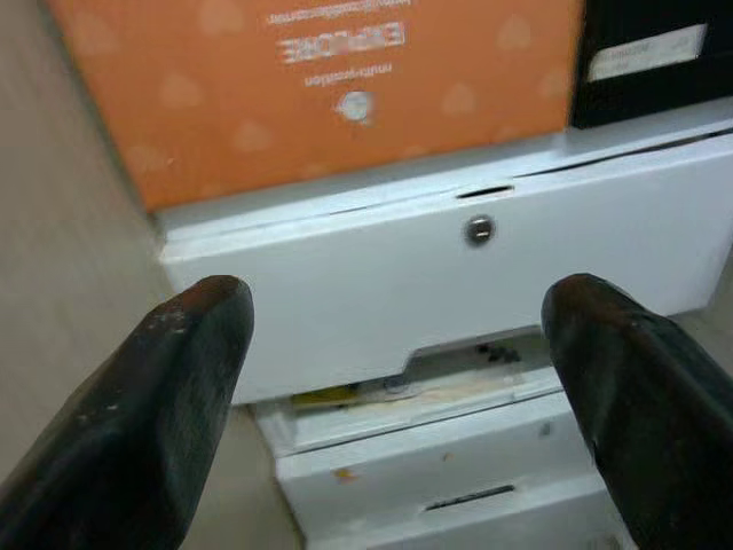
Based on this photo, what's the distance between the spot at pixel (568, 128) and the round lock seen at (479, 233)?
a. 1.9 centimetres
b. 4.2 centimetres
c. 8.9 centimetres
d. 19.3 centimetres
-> c.
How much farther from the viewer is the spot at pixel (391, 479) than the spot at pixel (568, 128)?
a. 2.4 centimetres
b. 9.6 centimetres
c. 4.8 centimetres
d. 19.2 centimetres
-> d.
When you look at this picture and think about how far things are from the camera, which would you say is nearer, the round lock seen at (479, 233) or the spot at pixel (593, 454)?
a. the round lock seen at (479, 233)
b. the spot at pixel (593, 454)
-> b.
